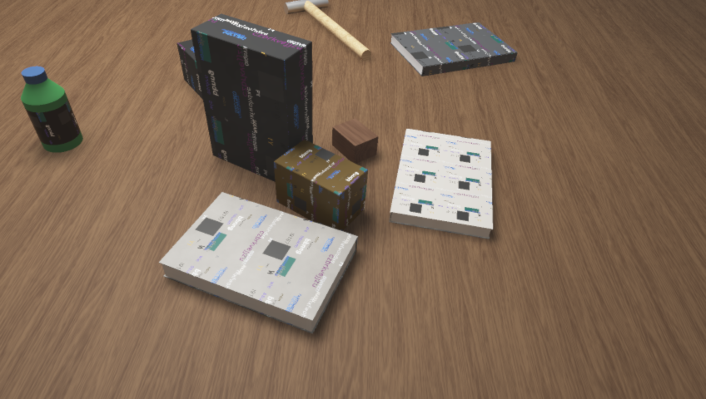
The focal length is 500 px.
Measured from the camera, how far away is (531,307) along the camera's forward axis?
0.62 m

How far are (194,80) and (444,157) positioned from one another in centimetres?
48.1

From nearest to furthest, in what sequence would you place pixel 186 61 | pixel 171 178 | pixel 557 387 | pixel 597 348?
pixel 557 387 → pixel 597 348 → pixel 171 178 → pixel 186 61

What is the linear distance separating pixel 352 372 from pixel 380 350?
42 mm

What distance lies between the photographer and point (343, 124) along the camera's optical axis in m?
0.82

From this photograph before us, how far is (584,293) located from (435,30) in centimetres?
72.4

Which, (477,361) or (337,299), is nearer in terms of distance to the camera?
(477,361)

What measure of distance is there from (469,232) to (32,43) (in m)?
0.98

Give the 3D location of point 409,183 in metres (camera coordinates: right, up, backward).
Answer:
(0.084, 0.024, -0.746)

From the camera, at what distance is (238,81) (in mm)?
672

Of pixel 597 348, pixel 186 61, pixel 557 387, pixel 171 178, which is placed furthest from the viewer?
pixel 186 61

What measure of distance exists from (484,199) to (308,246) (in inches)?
10.71

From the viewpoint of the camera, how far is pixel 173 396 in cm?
51.3

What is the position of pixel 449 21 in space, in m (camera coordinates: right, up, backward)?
(0.239, 0.444, -1.236)

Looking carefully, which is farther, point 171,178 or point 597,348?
point 171,178

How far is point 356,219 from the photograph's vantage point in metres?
0.71

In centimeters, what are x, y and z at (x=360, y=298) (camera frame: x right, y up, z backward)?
(0.9, -12.3, -61.4)

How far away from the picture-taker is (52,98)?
73.7 centimetres

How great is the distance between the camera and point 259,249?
2.057 feet

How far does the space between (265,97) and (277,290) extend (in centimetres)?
25.8

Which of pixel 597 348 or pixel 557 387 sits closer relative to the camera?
pixel 557 387

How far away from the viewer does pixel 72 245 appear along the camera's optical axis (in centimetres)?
65.2

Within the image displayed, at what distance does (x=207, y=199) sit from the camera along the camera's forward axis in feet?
2.39
